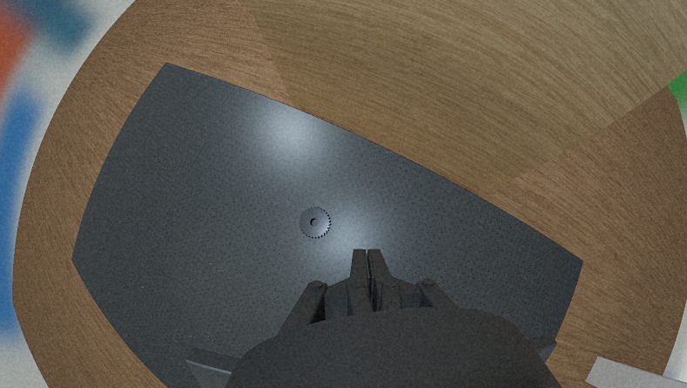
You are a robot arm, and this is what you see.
[request] How far off is the surface at (600, 160) from whoever took this picture?
A: 62.7 inches B: 44.2 inches
[reply] B
[request] Between the surface at (296, 84) and the surface at (235, 335), which is at greater depth?
A: the surface at (235, 335) B: the surface at (296, 84)
[reply] B
[request] Tell me how far into the scene the gear at (309, 219) sits, measured from the camera.
A: 24.2 inches B: 40.7 inches C: 14.4 inches
[reply] C
[request] The surface at (521, 115) is how far from the camera?
A: 33.3 inches B: 21.7 inches C: 78.5 inches D: 51.1 inches
[reply] B
[request] How far is the surface at (510, 198) from me, looking through this camera?
A: 44.5 inches B: 96.3 inches C: 208.5 inches
[reply] A
